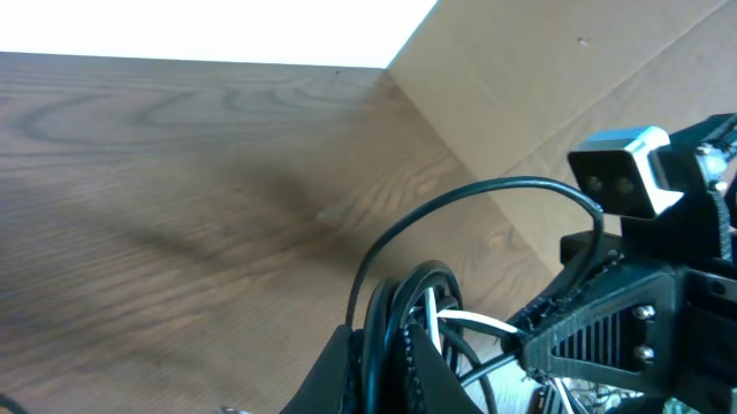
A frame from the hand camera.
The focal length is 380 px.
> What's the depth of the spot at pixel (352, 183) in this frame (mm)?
The depth is 634 mm.
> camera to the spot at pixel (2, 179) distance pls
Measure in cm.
Maybe 32.5 cm.
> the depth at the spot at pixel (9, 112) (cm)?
I'd say 36.0 cm.
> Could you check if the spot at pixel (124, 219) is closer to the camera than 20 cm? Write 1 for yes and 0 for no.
0
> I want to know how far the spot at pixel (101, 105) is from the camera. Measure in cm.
The spot at pixel (101, 105) sits about 42.6 cm away.
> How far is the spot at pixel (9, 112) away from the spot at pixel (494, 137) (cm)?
Around 85.7 cm, point to point.
